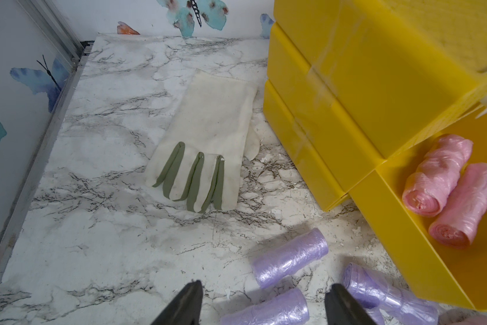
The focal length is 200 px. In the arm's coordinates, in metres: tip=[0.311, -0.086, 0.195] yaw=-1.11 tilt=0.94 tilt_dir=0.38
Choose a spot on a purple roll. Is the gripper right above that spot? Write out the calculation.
Purple roll: pixel (264, 316)
Where the gripper would land: (248, 287)
Gap right in the image ~ 0.017 m
Gap up in the image ~ -0.027 m
Image right, in the arm's axes = (cos(yaw), sin(yaw)) = (cos(-1.11), sin(-1.11)) = (0.445, -0.896)
Image up, in the arm's axes = (-sin(yaw), cos(yaw)) = (0.896, 0.445)
Move = gap right * image right + gap up * image up = 0.017 * (0.445, -0.896) + (-0.027) * (0.896, 0.445) = (-0.017, -0.027) m
New position = tip + move = (0.311, -0.086) + (-0.017, -0.027) = (0.294, -0.113) m
Length of the move = sqrt((-0.017)**2 + (-0.027)**2) = 0.032 m
Lined up (within 0.02 m)? 0.032 >= 0.02, so no
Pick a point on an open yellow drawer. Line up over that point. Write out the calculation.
Open yellow drawer: pixel (404, 252)
Where the gripper would land: (248, 287)
Gap right in the image ~ 0.150 m
Gap up in the image ~ 0.028 m
Image right, in the arm's axes = (cos(yaw), sin(yaw)) = (cos(-1.11), sin(-1.11)) = (0.445, -0.896)
Image up, in the arm's axes = (-sin(yaw), cos(yaw)) = (0.896, 0.445)
Move = gap right * image right + gap up * image up = 0.150 * (0.445, -0.896) + 0.028 * (0.896, 0.445) = (0.092, -0.122) m
New position = tip + move = (0.311, -0.086) + (0.092, -0.122) = (0.403, -0.208) m
Length of the move = sqrt(0.092**2 + (-0.122)**2) = 0.153 m
Already lined up (within 0.02 m)? 0.153 >= 0.02, so no
